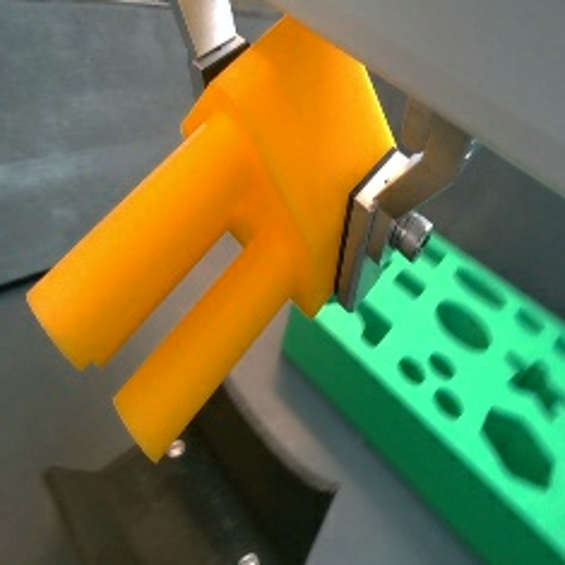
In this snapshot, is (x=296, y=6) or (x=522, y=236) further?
(x=522, y=236)

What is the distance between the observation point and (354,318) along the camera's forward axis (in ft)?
1.079

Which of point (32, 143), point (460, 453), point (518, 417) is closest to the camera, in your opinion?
point (460, 453)

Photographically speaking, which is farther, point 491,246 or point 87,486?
point 491,246

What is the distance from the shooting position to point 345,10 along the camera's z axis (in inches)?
2.69

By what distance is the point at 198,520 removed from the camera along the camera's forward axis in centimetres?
23.4

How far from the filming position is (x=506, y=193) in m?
0.499

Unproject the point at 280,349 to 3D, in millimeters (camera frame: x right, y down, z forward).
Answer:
(-3, 48, 356)

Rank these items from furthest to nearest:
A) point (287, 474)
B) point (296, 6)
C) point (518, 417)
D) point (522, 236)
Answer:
point (522, 236), point (518, 417), point (287, 474), point (296, 6)

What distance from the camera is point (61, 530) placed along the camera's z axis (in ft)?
0.713

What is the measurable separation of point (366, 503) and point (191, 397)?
0.223 m

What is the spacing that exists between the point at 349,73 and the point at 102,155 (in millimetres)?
349

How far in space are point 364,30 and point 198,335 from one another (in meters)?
0.067

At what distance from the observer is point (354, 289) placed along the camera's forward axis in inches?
4.72

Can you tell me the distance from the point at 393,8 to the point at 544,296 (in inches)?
20.87

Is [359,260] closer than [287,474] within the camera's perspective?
Yes

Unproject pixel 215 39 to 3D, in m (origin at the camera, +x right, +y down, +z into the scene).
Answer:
(-0.024, -0.064, 0.130)

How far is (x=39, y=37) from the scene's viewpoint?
362 mm

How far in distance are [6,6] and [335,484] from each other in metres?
0.428

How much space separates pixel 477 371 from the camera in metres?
0.323

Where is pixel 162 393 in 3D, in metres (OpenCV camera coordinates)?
(-0.031, 0.022, 0.096)

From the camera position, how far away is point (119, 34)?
41.8 centimetres

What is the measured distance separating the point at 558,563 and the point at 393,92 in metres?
0.485
